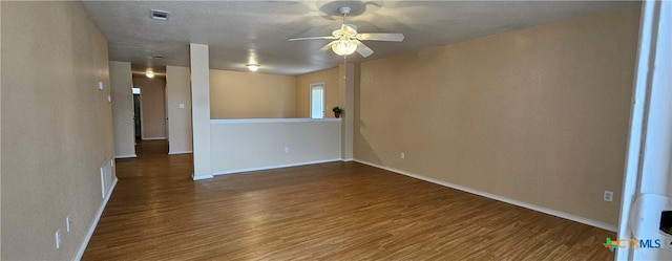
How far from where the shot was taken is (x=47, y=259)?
1770 mm

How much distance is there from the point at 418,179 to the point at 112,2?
14.7ft

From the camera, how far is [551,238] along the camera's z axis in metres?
2.75

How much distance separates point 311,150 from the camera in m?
6.20

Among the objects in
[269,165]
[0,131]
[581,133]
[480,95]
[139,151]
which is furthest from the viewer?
[139,151]

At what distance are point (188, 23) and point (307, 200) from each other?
252 centimetres

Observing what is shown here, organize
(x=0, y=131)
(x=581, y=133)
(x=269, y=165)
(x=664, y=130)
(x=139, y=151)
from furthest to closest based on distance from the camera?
(x=139, y=151) → (x=269, y=165) → (x=581, y=133) → (x=0, y=131) → (x=664, y=130)

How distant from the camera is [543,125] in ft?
11.2

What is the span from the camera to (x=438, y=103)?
4.61 m

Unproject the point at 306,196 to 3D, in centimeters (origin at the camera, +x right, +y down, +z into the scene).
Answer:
(-39, 86, 392)

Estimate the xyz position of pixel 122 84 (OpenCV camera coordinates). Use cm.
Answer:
(-461, -100, 648)

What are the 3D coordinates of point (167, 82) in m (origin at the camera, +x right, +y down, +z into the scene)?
(-3.85, -1.10, 6.85)

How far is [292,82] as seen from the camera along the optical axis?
9.05 meters

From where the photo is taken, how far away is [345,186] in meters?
4.46

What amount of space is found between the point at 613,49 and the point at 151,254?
4512 millimetres

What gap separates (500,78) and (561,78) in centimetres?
67

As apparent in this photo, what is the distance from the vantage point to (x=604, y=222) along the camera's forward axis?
299cm

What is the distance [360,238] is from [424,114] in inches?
109

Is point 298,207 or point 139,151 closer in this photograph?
point 298,207

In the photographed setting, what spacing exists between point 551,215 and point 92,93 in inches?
200

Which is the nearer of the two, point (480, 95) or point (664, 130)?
point (664, 130)

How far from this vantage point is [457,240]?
2.68 m
